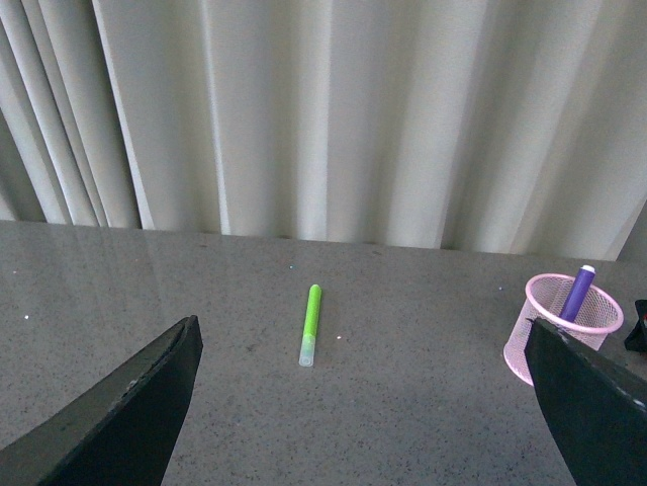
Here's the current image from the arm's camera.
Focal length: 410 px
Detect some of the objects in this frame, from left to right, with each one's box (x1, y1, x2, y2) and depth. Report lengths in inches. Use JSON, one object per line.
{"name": "white curtain", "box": [0, 0, 647, 261], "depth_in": 23.6}
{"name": "green marker", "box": [299, 285, 321, 367], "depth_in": 17.7}
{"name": "pink mesh cup", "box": [503, 273, 624, 386], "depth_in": 16.7}
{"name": "purple marker", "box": [559, 265, 595, 323], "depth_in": 16.5}
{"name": "black object", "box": [624, 300, 647, 352], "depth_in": 19.0}

